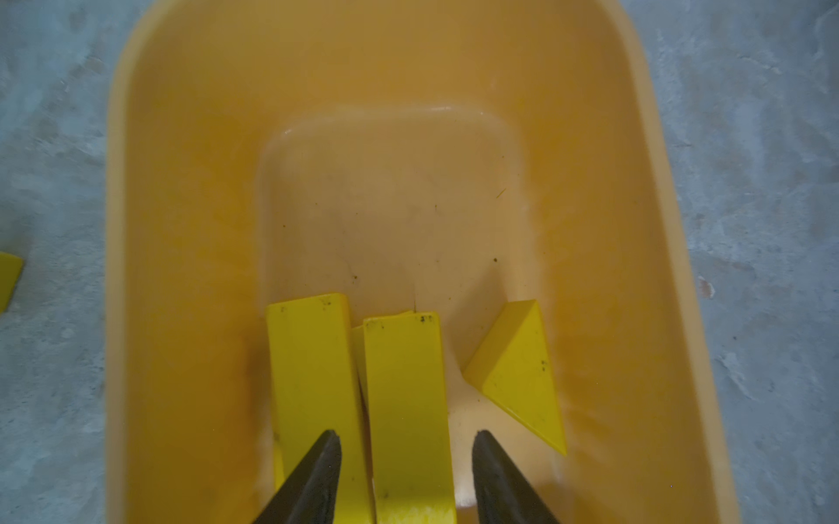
up or down in the image to move the gripper away from the orange-yellow tub seen at (x=136, y=227)? down
To put the orange-yellow tub seen at (x=136, y=227) where the yellow wedge is, should it go right or left in the photo? right
Along the horizontal axis of the image, is the orange-yellow tub seen at (x=136, y=227) left or right of the yellow bar? left
Answer down or up: on screen, which way is the yellow bar from the orange-yellow tub seen at (x=136, y=227)? down
In image coordinates, must the yellow wedge move up or down to reach the orange-yellow tub seen at (x=136, y=227)? up
